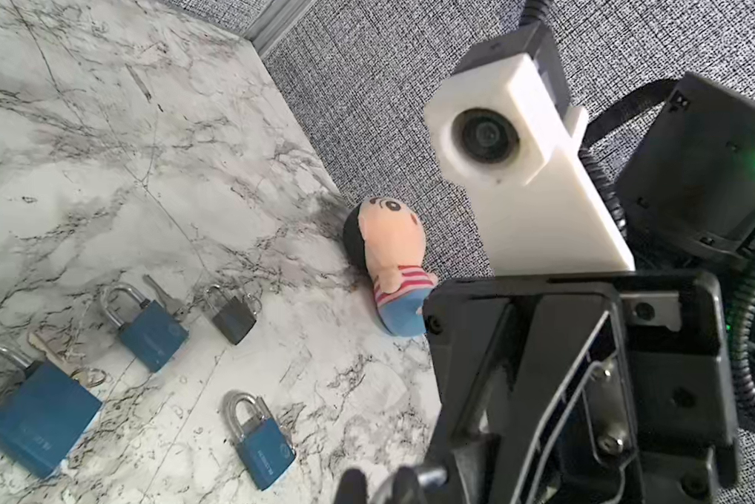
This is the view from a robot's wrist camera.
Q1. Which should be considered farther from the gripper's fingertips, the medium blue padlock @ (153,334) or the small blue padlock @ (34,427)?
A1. the medium blue padlock

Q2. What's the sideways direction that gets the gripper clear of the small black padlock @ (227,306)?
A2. right

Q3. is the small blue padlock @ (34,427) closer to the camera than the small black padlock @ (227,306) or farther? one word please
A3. closer

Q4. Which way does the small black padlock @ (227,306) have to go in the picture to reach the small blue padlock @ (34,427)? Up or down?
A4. down

